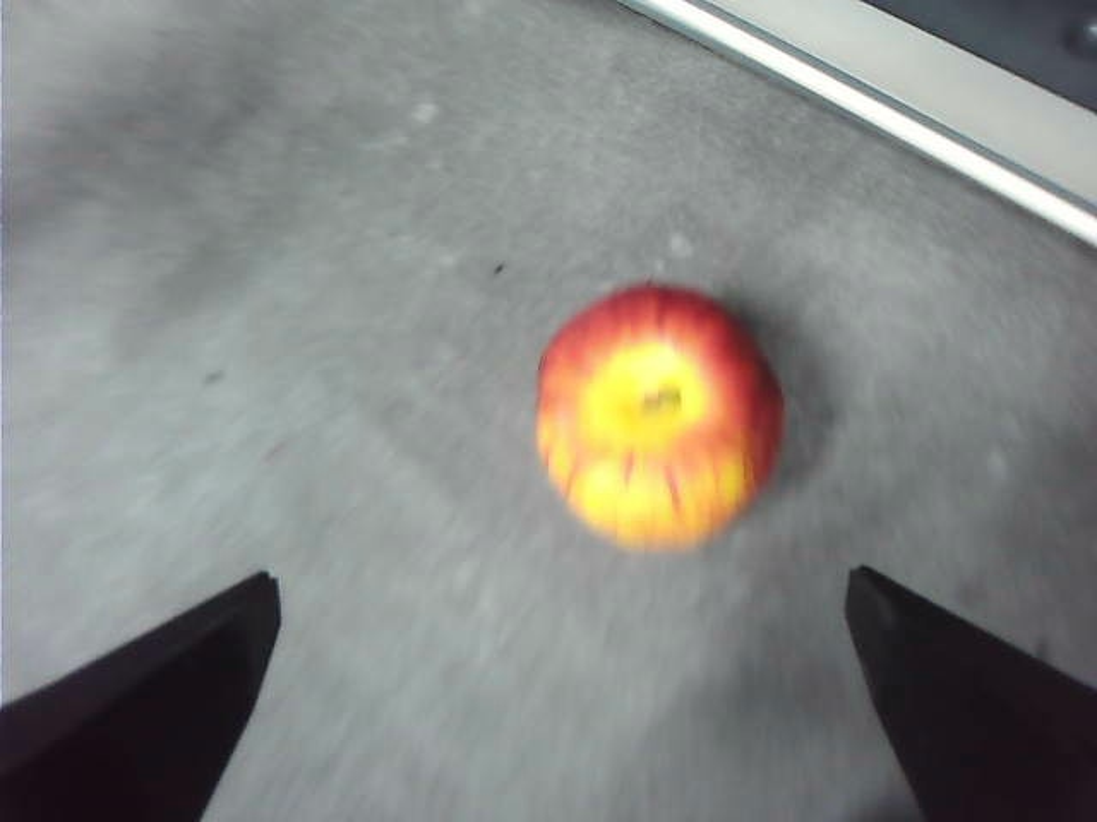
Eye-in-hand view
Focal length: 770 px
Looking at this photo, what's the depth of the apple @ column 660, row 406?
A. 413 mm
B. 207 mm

B

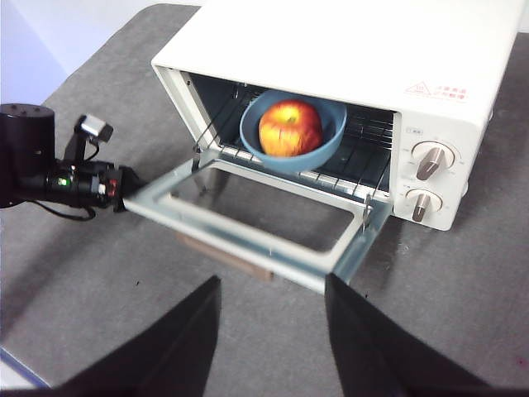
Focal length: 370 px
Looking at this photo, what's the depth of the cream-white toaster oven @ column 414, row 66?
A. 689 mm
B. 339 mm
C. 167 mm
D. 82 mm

B

